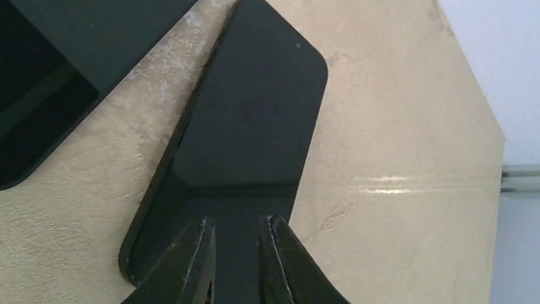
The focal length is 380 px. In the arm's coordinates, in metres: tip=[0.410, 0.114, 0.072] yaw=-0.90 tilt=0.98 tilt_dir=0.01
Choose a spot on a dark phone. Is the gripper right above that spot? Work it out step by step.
Dark phone: at (230, 167)
Spot straight below the gripper: (135, 229)
Error right in the picture ~ 0.041 m
Error up in the picture ~ 0.025 m
Picture right, in the arm's axes = (cos(yaw), sin(yaw)) = (cos(-0.90), sin(-0.90)) = (0.622, -0.783)
Picture up, in the arm's axes = (-sin(yaw), cos(yaw)) = (0.783, 0.622)
Move = error right * picture right + error up * picture up = 0.041 * (0.622, -0.783) + 0.025 * (0.783, 0.622) = (0.045, -0.017) m
New position = tip + move = (0.410, 0.114) + (0.045, -0.017) = (0.455, 0.097) m
Distance to move = sqrt(0.045**2 + (-0.017)**2) = 0.048 m
Lined up (within 0.02 m)? 0.048 >= 0.02, so no
